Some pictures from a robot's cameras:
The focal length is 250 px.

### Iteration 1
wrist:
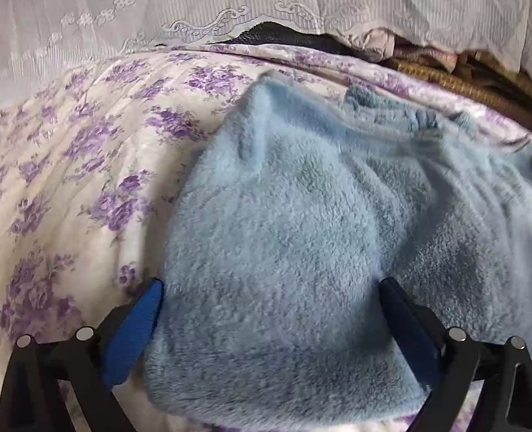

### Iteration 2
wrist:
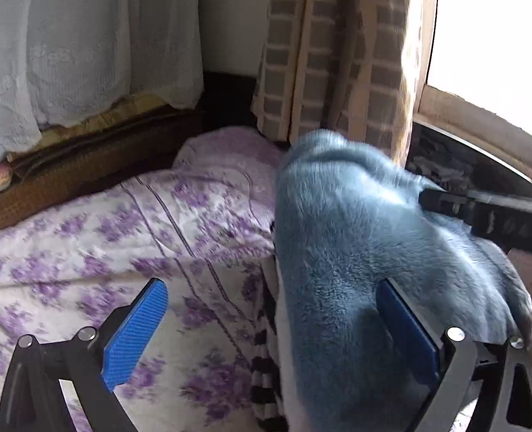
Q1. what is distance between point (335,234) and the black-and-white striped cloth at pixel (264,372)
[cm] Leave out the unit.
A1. 14.0

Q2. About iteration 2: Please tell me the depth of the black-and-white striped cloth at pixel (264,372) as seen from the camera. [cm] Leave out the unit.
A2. 19.1

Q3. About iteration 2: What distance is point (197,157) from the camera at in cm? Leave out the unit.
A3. 43.1

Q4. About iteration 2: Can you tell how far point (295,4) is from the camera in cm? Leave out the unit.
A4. 28.3

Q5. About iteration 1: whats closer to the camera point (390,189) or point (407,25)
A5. point (390,189)

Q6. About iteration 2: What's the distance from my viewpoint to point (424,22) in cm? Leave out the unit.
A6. 35.0

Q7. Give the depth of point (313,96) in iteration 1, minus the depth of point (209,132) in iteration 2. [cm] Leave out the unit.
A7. -31.9

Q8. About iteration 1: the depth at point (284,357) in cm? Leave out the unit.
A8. 8.7

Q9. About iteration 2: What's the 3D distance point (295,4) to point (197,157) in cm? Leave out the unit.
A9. 31.2

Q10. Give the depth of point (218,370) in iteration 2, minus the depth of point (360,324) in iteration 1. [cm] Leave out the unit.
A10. 11.8

